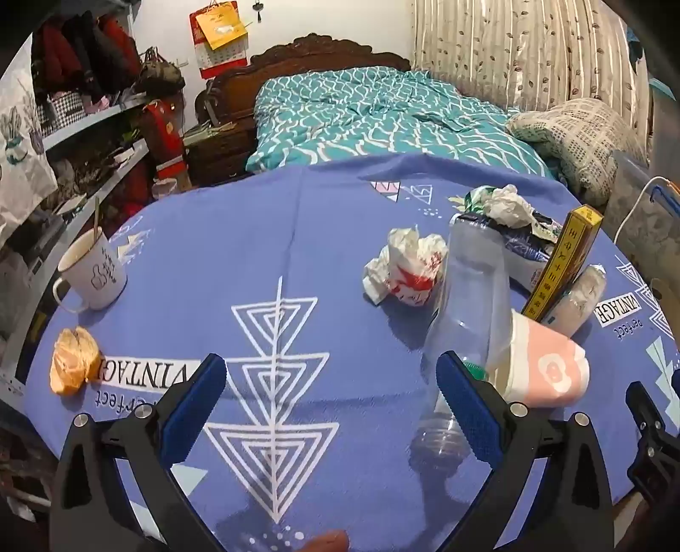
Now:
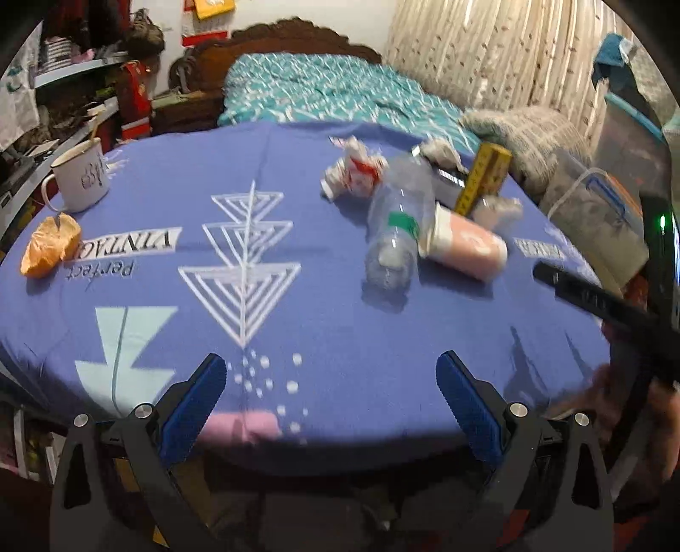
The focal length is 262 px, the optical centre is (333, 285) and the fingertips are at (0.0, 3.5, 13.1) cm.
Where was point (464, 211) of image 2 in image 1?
[543, 302]
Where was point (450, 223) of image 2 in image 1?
[527, 346]
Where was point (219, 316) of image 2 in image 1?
[249, 485]
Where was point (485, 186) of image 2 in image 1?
[570, 271]
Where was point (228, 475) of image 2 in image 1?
out of view
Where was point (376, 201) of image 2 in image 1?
[433, 329]
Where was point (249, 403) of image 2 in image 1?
out of view
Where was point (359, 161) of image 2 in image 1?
[409, 273]
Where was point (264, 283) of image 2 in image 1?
[296, 450]
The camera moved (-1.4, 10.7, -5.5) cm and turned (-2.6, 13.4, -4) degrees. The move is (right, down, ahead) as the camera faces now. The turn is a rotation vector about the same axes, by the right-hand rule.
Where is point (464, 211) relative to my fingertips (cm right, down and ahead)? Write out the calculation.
Match in image 1: (543, 302)
Lens distortion: too large to triangulate
Estimated depth ~ 27.6 cm
Right of the camera ~ 15.7 cm
Down from the camera ~ -8.9 cm
Offset = (right, down, depth) - fingertips = (15.7, -8.9, 27.6) - (0.0, 3.5, 13.1) = (15.7, -12.4, 14.5) cm
Would closing now pinch that exact spot? no
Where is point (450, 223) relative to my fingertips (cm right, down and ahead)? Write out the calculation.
Match in image 1: (527, 346)
Lens distortion: too large to triangulate
Estimated depth ~ 22.9 cm
Right of the camera ~ 11.3 cm
Down from the camera ~ -6.0 cm
Offset = (right, down, depth) - fingertips = (11.3, -6.0, 22.9) - (0.0, 3.5, 13.1) = (11.3, -9.5, 9.8) cm
Would closing now pinch that exact spot? no
